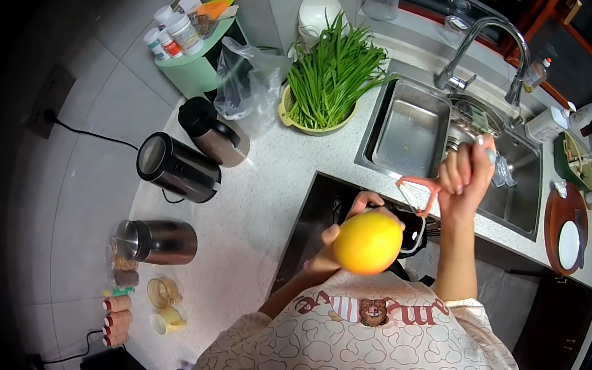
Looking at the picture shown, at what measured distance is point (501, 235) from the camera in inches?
21.26

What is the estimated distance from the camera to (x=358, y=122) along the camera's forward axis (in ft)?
2.33

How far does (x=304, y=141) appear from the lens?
72.0 cm

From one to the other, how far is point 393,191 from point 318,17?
668 millimetres

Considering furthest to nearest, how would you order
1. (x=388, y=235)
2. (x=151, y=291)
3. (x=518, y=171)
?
1. (x=518, y=171)
2. (x=151, y=291)
3. (x=388, y=235)

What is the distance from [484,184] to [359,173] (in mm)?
461

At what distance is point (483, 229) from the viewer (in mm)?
562

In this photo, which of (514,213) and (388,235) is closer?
(388,235)

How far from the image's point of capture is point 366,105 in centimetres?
72.4

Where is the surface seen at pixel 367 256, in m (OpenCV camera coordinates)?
(0.082, 0.083, 0.255)

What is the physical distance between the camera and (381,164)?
66.8 centimetres

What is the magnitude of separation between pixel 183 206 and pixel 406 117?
0.88 meters

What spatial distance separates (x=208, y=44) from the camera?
1.660 feet

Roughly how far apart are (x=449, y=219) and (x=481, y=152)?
108 millimetres

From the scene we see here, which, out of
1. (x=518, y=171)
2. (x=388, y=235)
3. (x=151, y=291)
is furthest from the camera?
(x=518, y=171)

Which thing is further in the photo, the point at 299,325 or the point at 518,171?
the point at 518,171

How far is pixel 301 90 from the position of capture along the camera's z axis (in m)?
0.66

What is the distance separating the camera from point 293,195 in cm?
68.0

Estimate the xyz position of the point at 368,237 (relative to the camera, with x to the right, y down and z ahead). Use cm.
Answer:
(8.3, 6.0, 25.6)

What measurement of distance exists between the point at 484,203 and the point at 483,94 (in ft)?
1.62

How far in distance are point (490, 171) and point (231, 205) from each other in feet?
2.18

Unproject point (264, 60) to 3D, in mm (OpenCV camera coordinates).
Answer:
(-84, -304, 509)

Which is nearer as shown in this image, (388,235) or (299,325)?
(299,325)
